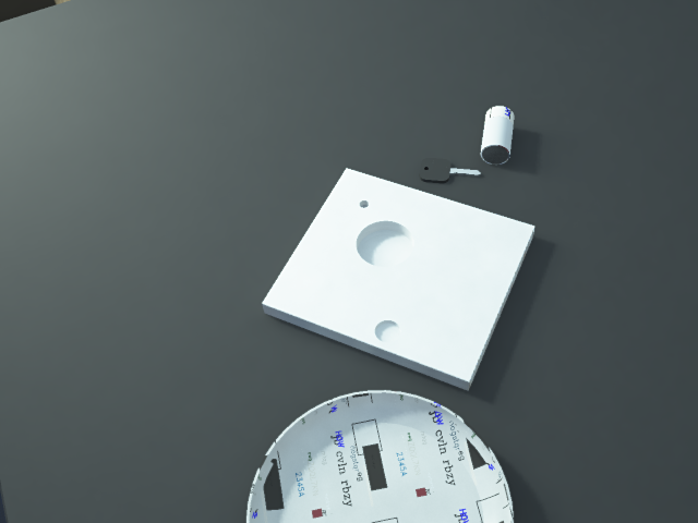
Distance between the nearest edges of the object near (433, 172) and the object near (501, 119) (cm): 1.2 cm
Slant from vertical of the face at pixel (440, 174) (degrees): 88°
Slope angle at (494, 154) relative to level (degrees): 90°
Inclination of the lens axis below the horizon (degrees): 54°
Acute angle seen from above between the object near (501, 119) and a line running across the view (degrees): 79°
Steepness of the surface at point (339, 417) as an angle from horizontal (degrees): 33°
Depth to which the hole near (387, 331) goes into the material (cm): 0.5 cm
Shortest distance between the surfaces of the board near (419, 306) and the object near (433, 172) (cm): 2.3 cm
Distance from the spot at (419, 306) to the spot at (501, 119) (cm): 20.8 cm
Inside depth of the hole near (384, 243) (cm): 1.2 cm
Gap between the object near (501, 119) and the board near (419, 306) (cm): 6.2 cm
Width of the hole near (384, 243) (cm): 4.8 cm
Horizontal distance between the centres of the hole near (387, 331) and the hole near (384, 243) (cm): 8.4 cm
